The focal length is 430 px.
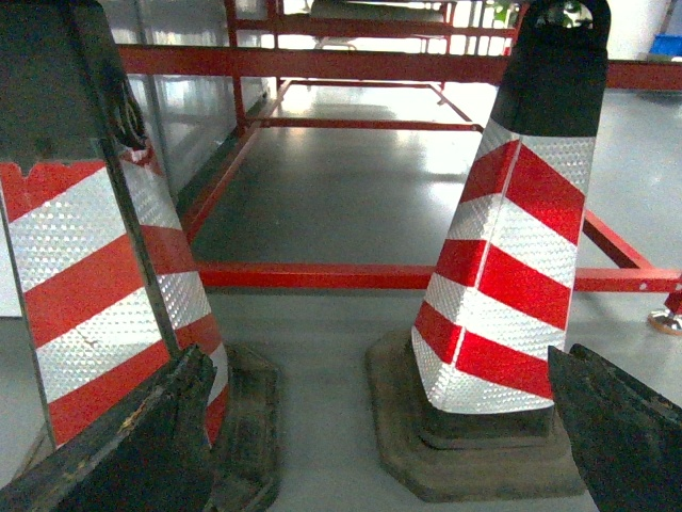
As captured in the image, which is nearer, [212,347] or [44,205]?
[44,205]

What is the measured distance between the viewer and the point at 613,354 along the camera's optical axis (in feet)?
2.811

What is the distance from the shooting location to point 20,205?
1.294 feet

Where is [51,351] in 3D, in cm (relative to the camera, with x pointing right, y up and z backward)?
(-31.0, -8.9, -44.5)

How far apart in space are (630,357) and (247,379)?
0.757 m

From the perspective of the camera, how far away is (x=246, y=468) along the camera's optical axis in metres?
0.599

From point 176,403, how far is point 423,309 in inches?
25.51

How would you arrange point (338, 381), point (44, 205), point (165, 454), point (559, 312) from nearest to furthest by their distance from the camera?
point (165, 454) → point (44, 205) → point (559, 312) → point (338, 381)

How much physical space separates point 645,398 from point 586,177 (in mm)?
502

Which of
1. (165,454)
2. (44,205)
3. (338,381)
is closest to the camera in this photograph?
(165,454)

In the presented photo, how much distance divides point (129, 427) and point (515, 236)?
51.4 cm

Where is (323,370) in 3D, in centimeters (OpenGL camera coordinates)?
(-5.0, -19.7, -80.5)

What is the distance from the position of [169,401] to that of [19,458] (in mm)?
730

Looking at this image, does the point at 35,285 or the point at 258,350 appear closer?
the point at 35,285

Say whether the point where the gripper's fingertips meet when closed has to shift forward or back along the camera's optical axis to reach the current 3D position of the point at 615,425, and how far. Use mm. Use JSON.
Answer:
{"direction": "back", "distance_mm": 20}

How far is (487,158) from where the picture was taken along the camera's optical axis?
0.544m

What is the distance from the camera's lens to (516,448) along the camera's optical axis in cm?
63.3

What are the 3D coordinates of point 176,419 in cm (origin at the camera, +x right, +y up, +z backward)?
(-3.2, -2.9, -8.0)

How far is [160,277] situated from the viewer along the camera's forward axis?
46.8cm

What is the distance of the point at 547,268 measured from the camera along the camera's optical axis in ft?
1.782

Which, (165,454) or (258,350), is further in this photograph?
(258,350)

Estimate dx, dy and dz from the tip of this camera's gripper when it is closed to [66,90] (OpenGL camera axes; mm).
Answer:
(-244, 169, -255)

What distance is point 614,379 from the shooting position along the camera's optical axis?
0.081m

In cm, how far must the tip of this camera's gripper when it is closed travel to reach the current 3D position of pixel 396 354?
74.0

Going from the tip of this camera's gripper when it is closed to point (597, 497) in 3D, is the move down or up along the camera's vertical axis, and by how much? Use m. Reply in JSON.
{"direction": "down", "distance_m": 0.032}

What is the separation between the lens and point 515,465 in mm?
614

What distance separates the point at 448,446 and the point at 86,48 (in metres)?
0.641
